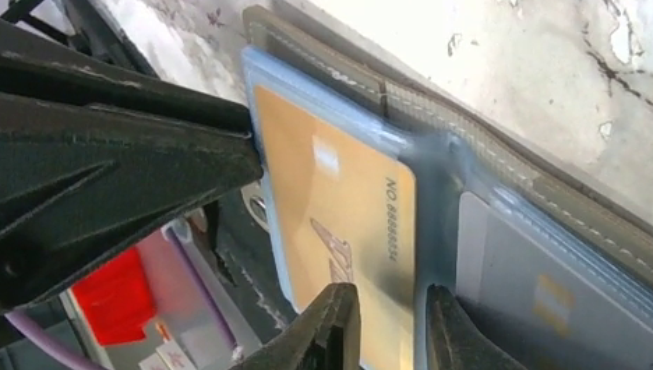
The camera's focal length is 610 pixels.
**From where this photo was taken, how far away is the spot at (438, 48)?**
Approximately 120 mm.

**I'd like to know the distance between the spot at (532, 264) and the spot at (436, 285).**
Approximately 33 mm.

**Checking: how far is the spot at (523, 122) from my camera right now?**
Approximately 107 mm.

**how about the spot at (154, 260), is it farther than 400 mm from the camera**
Yes.

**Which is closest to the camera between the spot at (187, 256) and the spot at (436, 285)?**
The spot at (436, 285).

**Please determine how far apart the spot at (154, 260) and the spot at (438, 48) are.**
Approximately 553 mm.

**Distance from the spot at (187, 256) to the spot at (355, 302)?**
Approximately 330 mm.

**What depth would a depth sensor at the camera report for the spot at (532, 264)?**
Approximately 107 mm.

